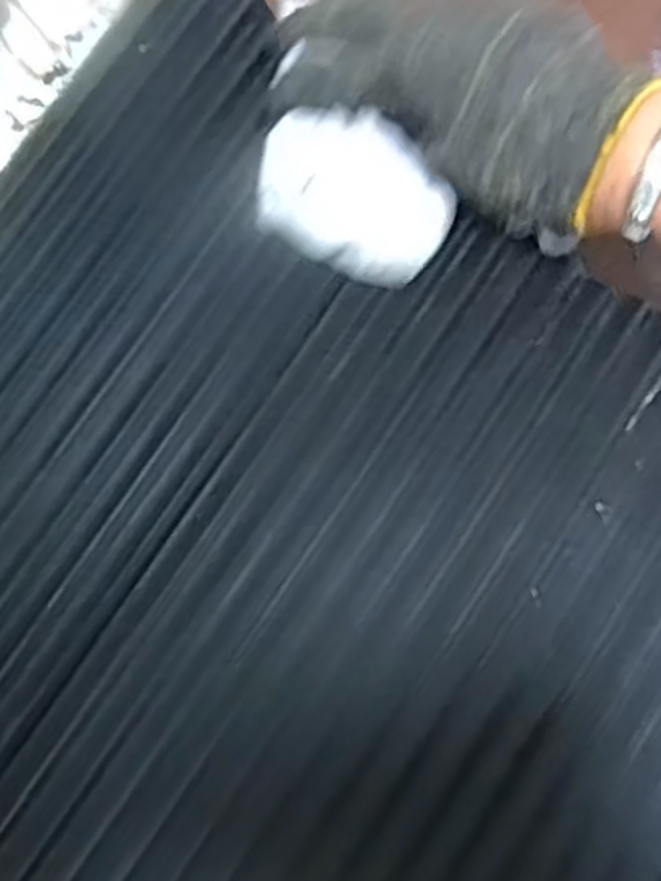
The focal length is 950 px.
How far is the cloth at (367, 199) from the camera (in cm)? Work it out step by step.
Edges: (255, 198), (456, 199)
Real span ≈ 8.4 cm
Apparent span = √((456 - 255)² + (199 - 198)²) = 201 px
Depth = focal length × real span / apparent span = 950 × 8.4 / 201 = 39.7 cm
